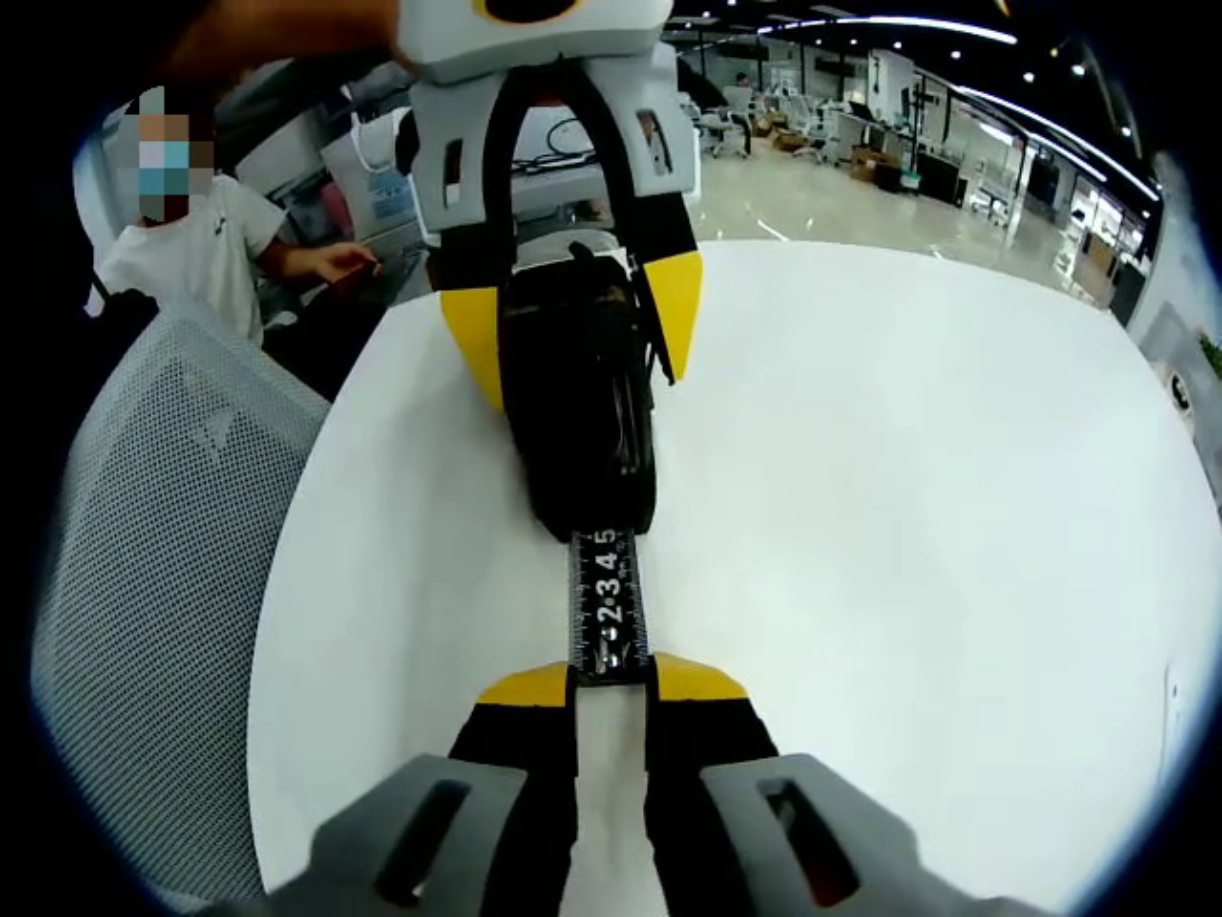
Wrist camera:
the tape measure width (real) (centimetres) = 2.3
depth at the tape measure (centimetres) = 12.0
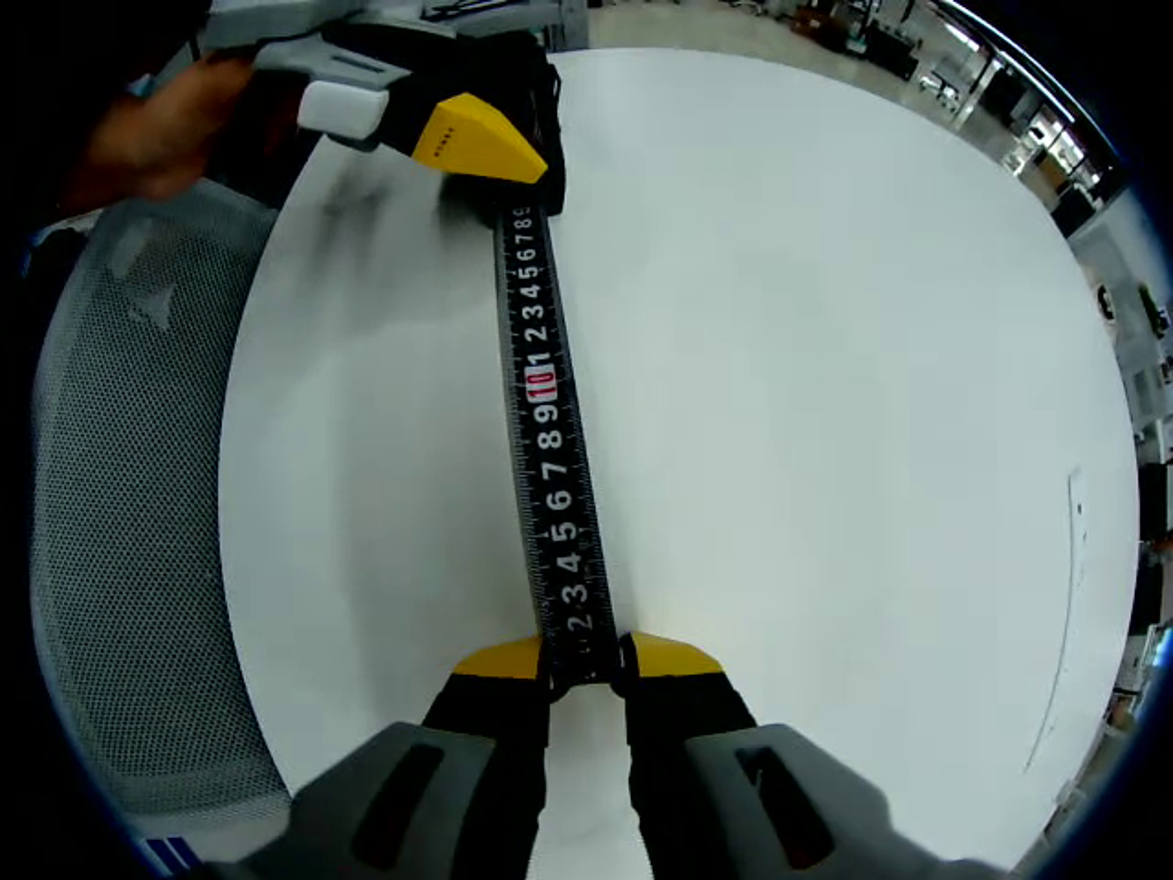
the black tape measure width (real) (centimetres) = 2.1
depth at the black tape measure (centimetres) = 11.5
